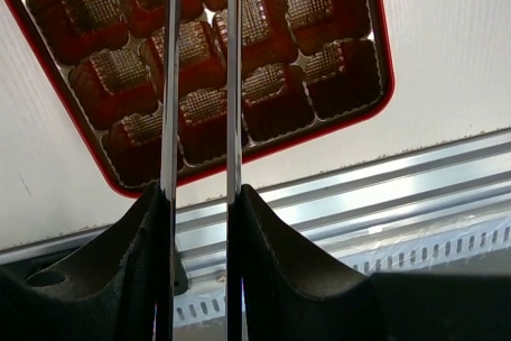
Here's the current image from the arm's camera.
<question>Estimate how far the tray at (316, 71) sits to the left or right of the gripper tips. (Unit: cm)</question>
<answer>7.3 cm right</answer>
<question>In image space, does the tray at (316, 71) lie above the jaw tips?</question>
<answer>yes</answer>
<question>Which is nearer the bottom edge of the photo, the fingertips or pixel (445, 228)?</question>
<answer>pixel (445, 228)</answer>
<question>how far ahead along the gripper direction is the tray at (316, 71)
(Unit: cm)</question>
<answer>13.3 cm</answer>
